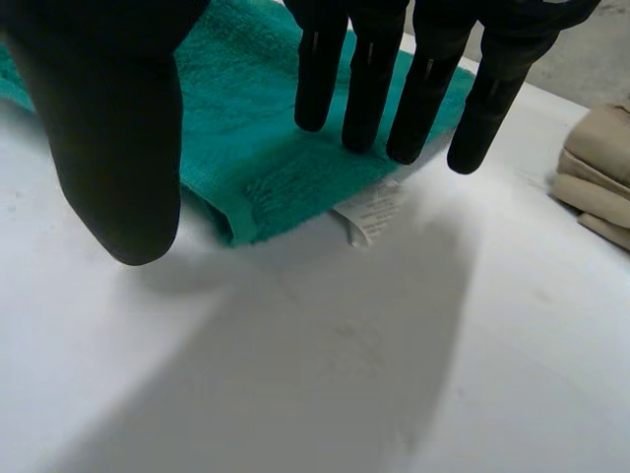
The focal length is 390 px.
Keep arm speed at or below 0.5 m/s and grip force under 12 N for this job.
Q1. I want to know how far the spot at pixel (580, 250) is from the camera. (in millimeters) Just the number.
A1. 198

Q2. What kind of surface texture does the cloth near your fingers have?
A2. It has a fuzzy, looped texture like terry towelling.

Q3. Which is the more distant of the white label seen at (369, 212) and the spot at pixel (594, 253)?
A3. spot at pixel (594, 253)

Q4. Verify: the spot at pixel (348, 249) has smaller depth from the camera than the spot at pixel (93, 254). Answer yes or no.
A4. No.

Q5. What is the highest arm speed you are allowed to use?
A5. 0.5 m/s

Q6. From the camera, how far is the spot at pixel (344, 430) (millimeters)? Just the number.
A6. 98

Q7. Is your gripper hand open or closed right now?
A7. Open

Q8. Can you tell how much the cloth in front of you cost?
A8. No, I can't tell the price of the cloth from a photo.

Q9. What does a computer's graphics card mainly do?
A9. It processes and renders the images shown on the display.

